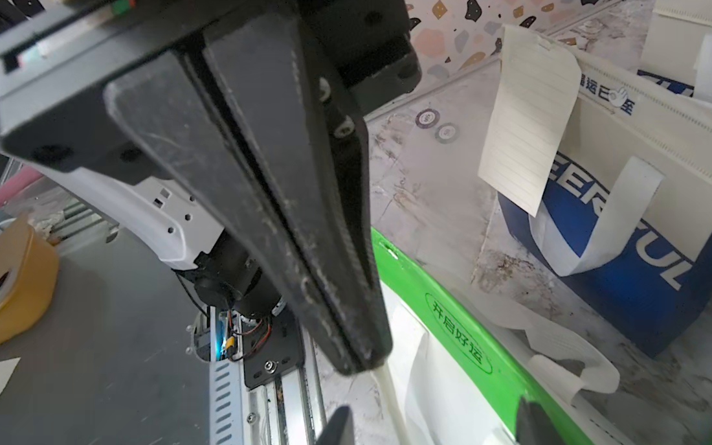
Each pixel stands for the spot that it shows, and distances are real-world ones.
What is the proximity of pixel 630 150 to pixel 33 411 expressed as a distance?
0.751 m

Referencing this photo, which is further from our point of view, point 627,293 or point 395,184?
point 395,184

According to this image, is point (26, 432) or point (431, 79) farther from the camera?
point (431, 79)

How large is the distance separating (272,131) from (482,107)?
616mm

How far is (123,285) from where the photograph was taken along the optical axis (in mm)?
733

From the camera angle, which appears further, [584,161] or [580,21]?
[580,21]

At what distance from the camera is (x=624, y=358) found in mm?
400

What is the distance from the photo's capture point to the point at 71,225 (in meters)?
0.867

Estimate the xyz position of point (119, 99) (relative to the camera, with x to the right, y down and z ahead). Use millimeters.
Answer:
(-48, -25, 100)

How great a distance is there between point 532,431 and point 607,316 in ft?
1.242

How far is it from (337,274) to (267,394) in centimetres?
48.4

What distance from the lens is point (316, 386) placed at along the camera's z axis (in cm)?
52.3

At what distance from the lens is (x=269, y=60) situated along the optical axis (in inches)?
3.74

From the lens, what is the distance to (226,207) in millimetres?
99

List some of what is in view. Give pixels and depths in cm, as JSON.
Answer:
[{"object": "blue-and-white bags", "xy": [645, 169], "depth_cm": 25.4}]

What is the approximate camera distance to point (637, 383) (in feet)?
1.263

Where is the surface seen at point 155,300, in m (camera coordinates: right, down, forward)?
(-0.270, 0.097, 0.690)

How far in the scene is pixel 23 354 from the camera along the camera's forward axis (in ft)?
2.391
